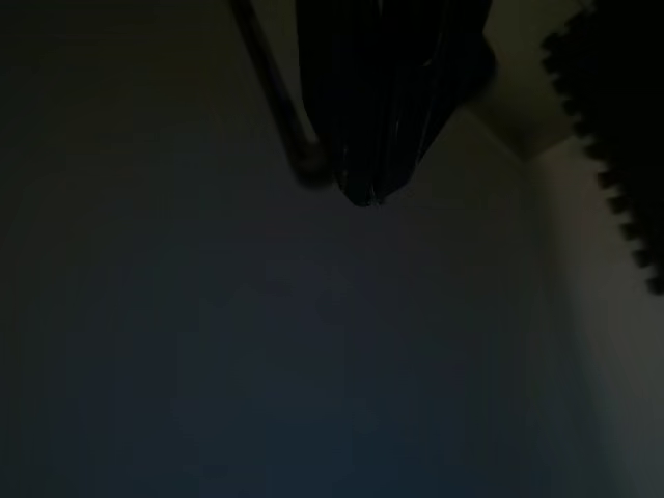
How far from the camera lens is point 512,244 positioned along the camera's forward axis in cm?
83.8

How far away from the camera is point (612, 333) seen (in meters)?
0.81

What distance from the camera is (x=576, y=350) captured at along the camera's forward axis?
32.74 inches

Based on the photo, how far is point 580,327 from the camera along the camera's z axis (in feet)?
2.76

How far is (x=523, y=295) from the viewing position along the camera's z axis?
0.82m

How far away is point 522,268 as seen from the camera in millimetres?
836

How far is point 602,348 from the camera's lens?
0.82 m

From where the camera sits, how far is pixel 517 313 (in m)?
0.80
